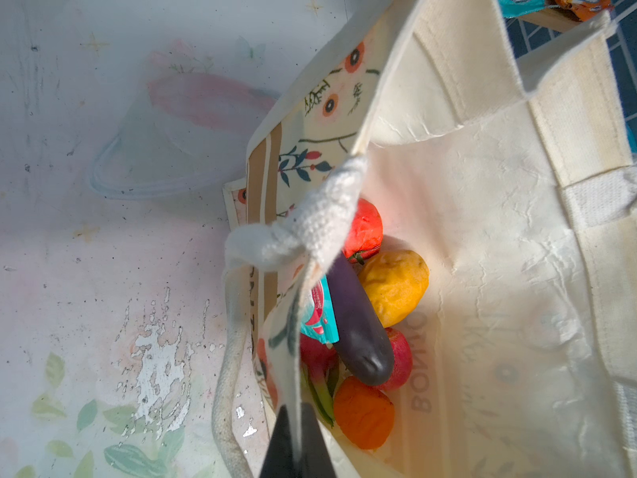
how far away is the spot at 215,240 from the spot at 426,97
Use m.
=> I get 0.27 meters.
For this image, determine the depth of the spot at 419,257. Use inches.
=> About 12 inches from the camera.
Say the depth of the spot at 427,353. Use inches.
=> The spot at 427,353 sits about 11 inches away.
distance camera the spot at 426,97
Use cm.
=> 16 centimeters or so.
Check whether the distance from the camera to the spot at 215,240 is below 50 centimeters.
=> yes
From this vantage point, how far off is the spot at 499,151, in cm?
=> 22 centimeters, roughly.
